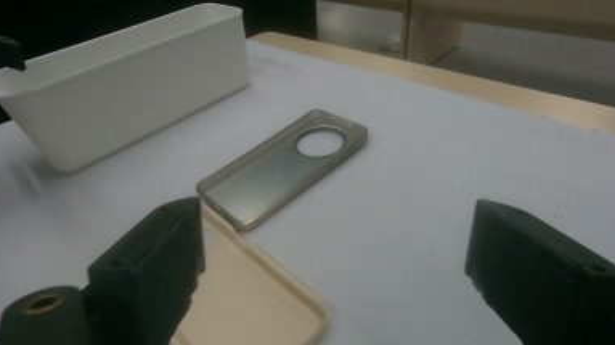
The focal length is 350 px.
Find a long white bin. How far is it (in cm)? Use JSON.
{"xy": [119, 79], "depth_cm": 35.9}
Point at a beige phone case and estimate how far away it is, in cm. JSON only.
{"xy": [243, 318], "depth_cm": 22.6}
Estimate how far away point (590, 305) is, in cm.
6.4
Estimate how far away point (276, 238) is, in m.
0.28
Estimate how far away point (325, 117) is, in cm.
39.7
